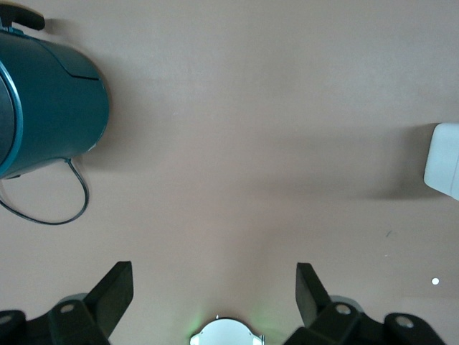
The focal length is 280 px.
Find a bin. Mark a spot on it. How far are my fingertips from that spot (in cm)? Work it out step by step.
Where the fingertips would meet: at (214, 280), depth ≈ 16.4 cm
Bin: at (445, 162), depth ≈ 54.8 cm
Forward = object depth - fingertip depth = 54.8 - 16.4 = 38.4 cm
Right of the fingertips ≈ 43.4 cm
Down from the fingertips ≈ -8.9 cm
Total distance = √(forward² + right² + down²) = √(38.4² + 43.4² + (-8.9)²) = 58.6 cm
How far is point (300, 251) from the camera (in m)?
0.674
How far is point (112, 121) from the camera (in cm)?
59.9
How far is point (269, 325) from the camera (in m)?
0.732
